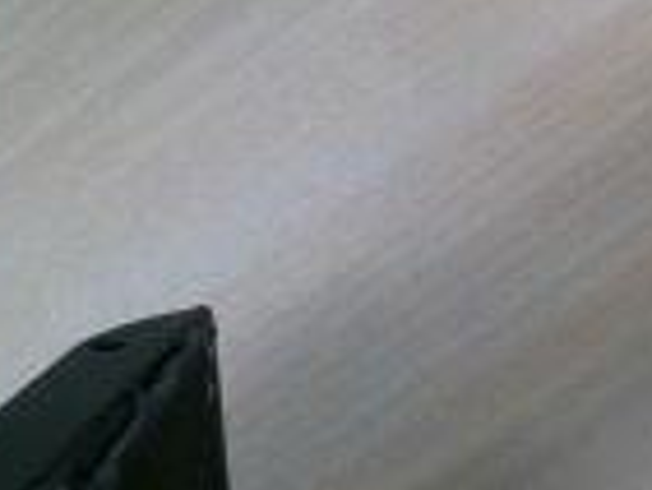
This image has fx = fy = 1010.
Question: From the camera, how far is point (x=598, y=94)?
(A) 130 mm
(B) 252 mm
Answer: A

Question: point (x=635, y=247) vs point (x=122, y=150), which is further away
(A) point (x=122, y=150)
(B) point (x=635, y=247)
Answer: A

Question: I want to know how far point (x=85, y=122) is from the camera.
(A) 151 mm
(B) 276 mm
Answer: A

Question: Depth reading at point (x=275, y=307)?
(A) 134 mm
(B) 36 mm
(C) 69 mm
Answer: A

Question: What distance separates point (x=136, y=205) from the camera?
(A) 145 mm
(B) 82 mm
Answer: A

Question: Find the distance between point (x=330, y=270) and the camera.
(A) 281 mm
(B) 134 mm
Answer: B

